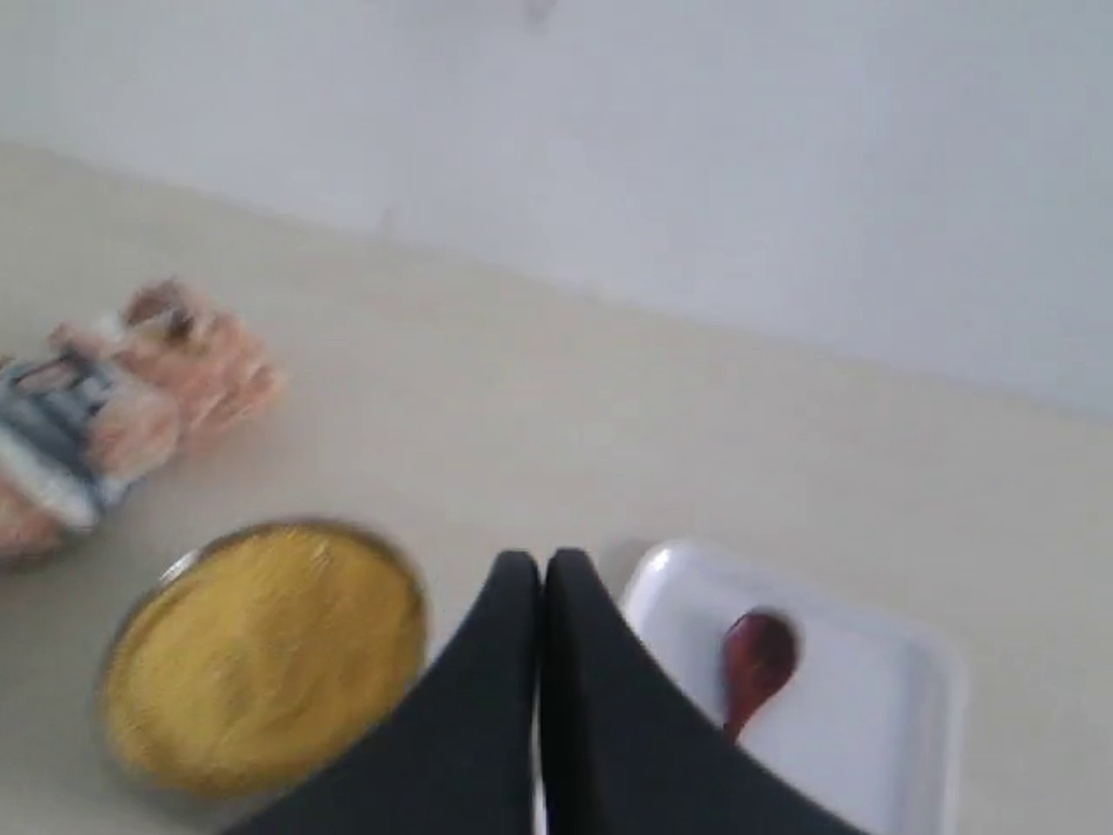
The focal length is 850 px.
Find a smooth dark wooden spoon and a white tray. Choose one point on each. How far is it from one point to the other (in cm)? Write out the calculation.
Smooth dark wooden spoon: pixel (759, 644), depth ~ 49.2 cm
White tray: pixel (863, 729), depth ~ 46.6 cm
Difference in the image plane ~ 6.2 cm
Depth difference = 49.2 - 46.6 = 2.6 cm
Straight-line distance = sqrt(difference in the image plane**2 + depth difference**2) = sqrt(6.2**2 + 2.6**2) = 6.7 cm
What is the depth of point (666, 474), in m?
0.608
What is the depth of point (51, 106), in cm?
93.0
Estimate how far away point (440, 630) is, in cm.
50.1
